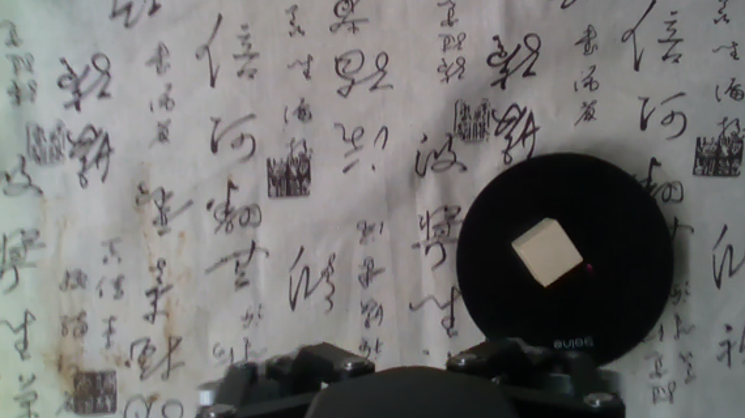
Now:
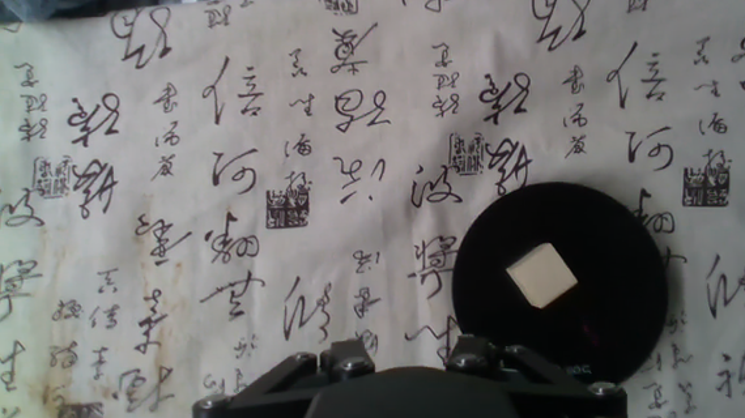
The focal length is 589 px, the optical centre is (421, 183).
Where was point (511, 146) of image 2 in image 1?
[519, 112]
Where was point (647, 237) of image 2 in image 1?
[655, 208]
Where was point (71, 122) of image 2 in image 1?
[61, 84]
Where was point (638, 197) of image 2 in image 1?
[648, 167]
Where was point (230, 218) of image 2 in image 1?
[231, 187]
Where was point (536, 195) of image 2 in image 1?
[543, 167]
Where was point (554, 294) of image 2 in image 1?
[559, 272]
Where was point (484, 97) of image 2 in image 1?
[492, 60]
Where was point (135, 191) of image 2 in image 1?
[132, 158]
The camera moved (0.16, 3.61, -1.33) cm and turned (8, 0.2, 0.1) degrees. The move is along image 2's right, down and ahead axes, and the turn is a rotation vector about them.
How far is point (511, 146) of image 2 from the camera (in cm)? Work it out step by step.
Same point in image 1: (519, 112)
Lens distortion: small
With the camera's turn undone = (519, 112) rotated by (-8, -0.2, -0.1) degrees = (516, 194)
Disparity in y = 194 - 146 = 48 px
Pixels from centre = 194 - 183 = 11 px
Depth = (focal length * move down - pixels from centre * move ahead) / disparity = (589 * 3.61 - 11 * (-1.33)) / 48 = (2126.29 - (-14.63)) / 48 = 2140.92 / 48 = 44.6 cm
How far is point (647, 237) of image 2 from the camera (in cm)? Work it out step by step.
Same point in image 1: (655, 208)
Lens distortion: small
With the camera's turn undone = (655, 208) rotated by (-8, -0.2, -0.1) degrees = (656, 291)
Disparity in y = 291 - 237 = 54 px
Pixels from centre = 291 - 183 = 108 px
Depth = (focal length * move down - pixels from centre * move ahead) / disparity = (589 * 3.61 - 108 * (-1.33)) / 54 = (2126.29 - (-143.64)) / 54 = 2269.93 / 54 = 42.0 cm
